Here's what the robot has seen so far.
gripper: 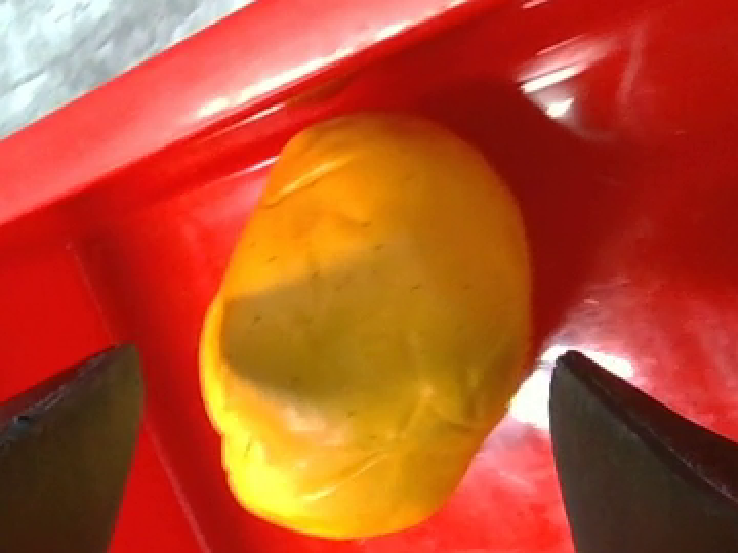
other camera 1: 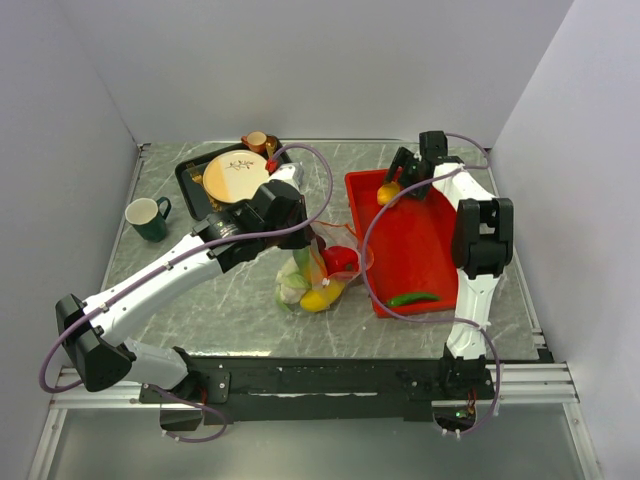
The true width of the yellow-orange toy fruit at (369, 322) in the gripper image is 5.9 centimetres.
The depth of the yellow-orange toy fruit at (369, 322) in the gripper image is 13.9 centimetres.
